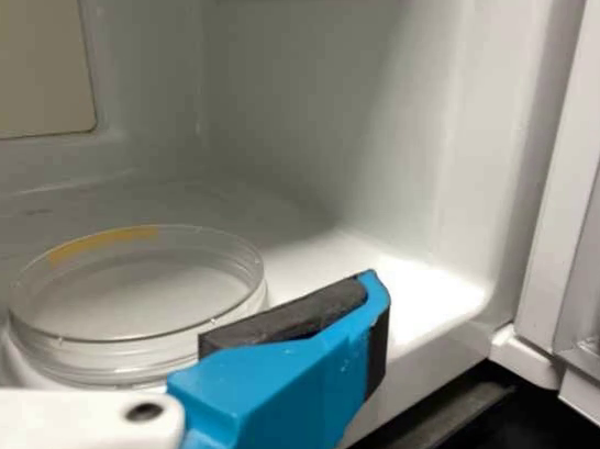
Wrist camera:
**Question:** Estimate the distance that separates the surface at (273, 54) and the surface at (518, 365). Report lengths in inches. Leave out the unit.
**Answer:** 8.5

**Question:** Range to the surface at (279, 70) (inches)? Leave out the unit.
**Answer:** 11.7

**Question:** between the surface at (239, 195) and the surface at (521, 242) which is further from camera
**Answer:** surface at (239, 195)

